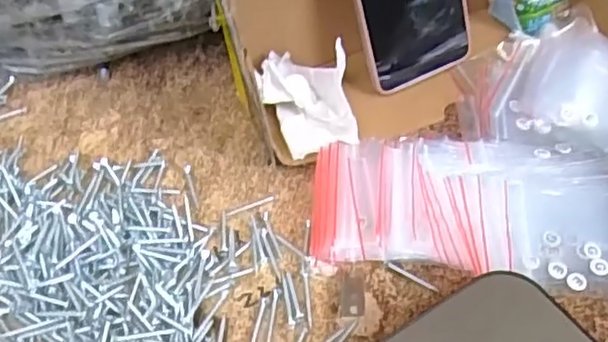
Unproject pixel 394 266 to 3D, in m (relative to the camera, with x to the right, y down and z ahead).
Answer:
(0.052, 0.055, 0.374)

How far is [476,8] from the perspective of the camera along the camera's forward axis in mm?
516

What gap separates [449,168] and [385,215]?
53 millimetres

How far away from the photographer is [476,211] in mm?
377

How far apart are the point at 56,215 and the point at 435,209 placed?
230mm

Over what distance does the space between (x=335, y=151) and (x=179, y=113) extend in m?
0.132

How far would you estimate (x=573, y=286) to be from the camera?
35.6cm

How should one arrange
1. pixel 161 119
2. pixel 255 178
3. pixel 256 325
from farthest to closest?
pixel 161 119, pixel 255 178, pixel 256 325

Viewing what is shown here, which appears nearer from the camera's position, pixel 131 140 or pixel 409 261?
pixel 409 261

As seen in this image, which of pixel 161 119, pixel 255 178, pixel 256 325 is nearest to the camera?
pixel 256 325

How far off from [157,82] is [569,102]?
29.6 cm

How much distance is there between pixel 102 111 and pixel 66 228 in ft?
0.398

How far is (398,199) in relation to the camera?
1.246 feet

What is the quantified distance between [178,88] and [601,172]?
0.980 ft

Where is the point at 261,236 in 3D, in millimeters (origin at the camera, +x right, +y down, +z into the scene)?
(-26, 40, 395)

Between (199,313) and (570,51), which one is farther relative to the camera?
(570,51)

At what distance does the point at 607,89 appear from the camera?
441 millimetres

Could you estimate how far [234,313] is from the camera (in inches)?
14.36

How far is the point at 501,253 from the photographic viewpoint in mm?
363

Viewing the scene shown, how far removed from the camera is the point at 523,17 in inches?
18.70

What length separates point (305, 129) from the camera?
0.440 metres

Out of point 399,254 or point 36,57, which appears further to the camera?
point 36,57

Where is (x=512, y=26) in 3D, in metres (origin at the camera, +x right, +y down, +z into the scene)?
(0.156, -0.108, 0.488)
